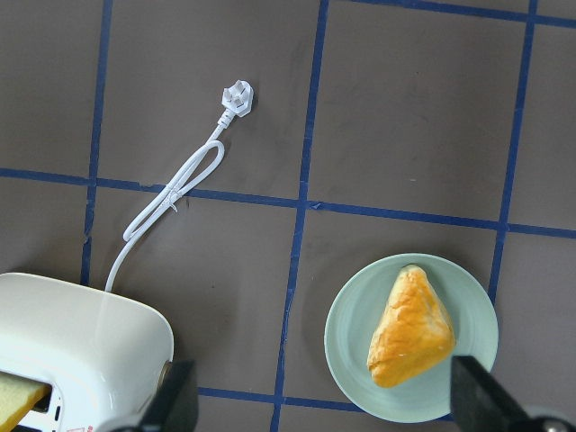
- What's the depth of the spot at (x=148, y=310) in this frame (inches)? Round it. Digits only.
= 18
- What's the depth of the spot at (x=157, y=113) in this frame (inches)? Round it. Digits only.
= 19
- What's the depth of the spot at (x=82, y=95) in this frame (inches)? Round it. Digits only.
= 19
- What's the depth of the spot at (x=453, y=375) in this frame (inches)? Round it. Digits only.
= 6
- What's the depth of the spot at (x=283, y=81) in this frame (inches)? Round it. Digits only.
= 19
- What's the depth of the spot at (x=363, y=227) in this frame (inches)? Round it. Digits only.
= 19
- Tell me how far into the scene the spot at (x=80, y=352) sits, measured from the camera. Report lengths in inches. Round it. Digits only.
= 14
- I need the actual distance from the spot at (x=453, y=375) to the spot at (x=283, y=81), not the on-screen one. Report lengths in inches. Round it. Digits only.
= 16
